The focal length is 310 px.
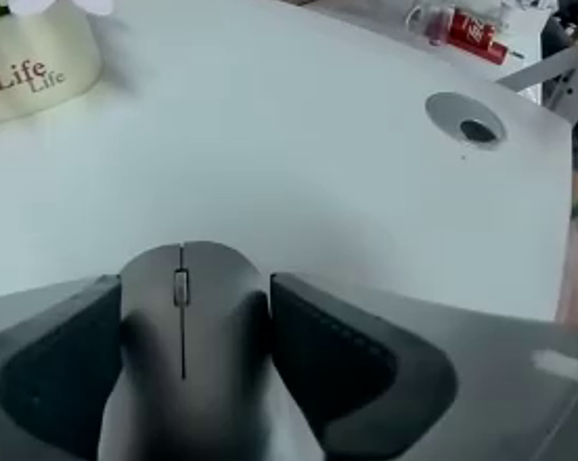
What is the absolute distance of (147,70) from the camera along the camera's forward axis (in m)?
0.21

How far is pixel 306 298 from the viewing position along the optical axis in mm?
89

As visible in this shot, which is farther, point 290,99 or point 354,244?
point 290,99

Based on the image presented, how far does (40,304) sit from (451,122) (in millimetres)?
258

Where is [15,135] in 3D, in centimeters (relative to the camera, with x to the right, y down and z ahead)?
(-18.5, -5.4, 15.7)

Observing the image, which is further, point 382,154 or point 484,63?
point 484,63

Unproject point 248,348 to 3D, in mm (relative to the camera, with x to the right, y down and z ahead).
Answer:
(-12, 39, 106)

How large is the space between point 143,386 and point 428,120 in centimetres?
22.9

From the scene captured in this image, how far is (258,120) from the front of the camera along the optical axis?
19.9cm

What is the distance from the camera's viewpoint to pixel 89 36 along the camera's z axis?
17.4 cm

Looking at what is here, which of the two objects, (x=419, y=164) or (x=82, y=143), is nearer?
(x=82, y=143)

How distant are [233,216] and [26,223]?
110 millimetres

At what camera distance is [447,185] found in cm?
19.0

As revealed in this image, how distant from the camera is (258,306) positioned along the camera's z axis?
114mm

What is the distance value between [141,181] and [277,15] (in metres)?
0.27

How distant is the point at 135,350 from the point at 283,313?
0.157 feet

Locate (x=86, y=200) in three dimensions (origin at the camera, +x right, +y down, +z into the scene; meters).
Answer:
(-0.105, -0.011, 0.146)

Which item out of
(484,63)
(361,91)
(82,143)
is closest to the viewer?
(82,143)

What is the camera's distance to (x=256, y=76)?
0.747 ft

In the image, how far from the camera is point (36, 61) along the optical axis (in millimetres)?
143

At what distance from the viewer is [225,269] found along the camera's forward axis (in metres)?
0.11

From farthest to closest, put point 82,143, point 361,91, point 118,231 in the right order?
point 361,91 → point 82,143 → point 118,231

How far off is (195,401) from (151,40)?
29.4cm
